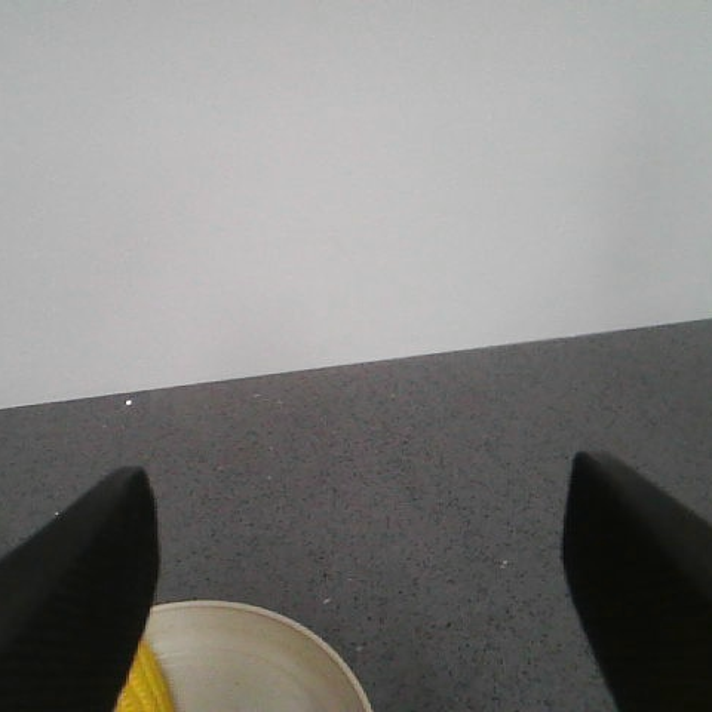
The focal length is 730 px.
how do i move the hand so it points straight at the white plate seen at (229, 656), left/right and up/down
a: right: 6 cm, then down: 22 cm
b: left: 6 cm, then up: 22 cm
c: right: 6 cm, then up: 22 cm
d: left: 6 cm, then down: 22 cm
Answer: d: left: 6 cm, then down: 22 cm
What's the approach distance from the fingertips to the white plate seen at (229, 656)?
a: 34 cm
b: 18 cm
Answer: b: 18 cm
